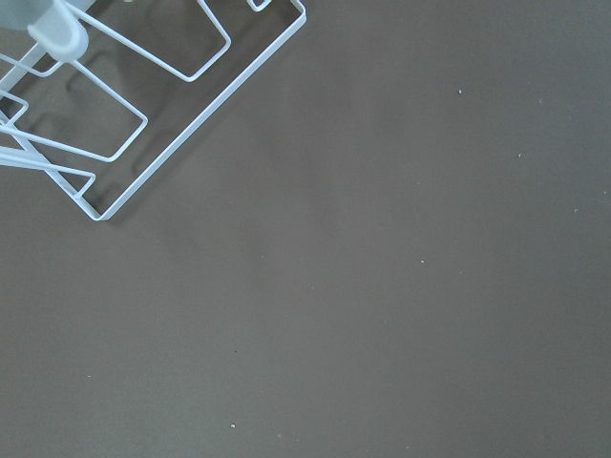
Prompt: From this vantage point, how far off is the spot at <575, 116>?
1. 33 centimeters
2. 19 centimeters
Response: 1

Prompt: Camera distance of the spot at <43, 419>?
1. 36 centimeters
2. 21 centimeters
3. 63 centimeters
4. 109 centimeters
Response: 1

Prompt: Distance of the spot at <575, 103> from the lens?
1. 55 centimeters
2. 33 centimeters
Response: 2

Prompt: distance from camera to the spot at <216, 163>?
1. 19 centimeters
2. 35 centimeters
Response: 2

Prompt: Looking at this photo, what's the depth of the spot at <261, 214>?
1. 35 centimeters
2. 20 centimeters
Response: 1

Prompt: What is the Euclidean distance between the spot at <390, 256> and the spot at <43, 419>?
1. 58 centimeters
2. 107 centimeters
3. 31 centimeters
Response: 3

